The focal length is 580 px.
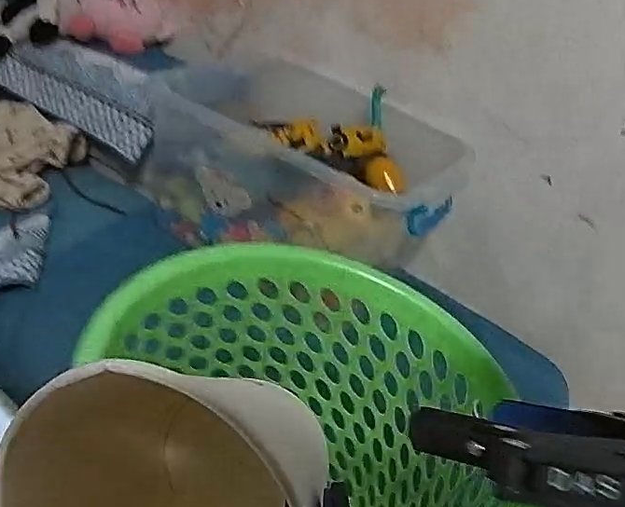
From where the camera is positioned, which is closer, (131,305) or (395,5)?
(131,305)

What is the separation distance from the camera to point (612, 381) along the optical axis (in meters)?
0.87

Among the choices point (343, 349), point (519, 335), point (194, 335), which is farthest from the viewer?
point (519, 335)

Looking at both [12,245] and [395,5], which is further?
[395,5]

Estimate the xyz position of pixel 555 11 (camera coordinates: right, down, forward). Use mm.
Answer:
(349, -369, 740)

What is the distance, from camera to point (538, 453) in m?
0.16

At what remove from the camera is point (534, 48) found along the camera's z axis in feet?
2.56

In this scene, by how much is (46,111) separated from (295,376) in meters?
0.86

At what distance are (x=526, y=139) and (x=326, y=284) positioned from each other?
1.872ft

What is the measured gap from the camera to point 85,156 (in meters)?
1.03

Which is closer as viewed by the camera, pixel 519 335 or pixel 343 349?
pixel 343 349

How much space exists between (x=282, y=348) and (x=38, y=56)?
3.110 feet

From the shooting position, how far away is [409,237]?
2.474ft

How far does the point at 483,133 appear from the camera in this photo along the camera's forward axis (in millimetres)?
871

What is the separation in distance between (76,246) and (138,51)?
46.0cm

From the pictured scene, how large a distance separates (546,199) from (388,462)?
1.898 ft

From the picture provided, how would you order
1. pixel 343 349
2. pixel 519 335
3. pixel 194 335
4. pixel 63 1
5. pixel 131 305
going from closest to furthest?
pixel 131 305 < pixel 194 335 < pixel 343 349 < pixel 519 335 < pixel 63 1

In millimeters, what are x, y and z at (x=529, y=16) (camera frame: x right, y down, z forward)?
(316, -365, 764)

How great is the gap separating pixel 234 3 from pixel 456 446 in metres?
1.01

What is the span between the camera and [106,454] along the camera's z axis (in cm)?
14.0

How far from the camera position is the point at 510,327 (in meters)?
0.95

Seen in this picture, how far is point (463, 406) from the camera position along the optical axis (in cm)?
37.5

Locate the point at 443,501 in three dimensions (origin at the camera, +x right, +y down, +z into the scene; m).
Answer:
(0.092, 0.169, 0.363)
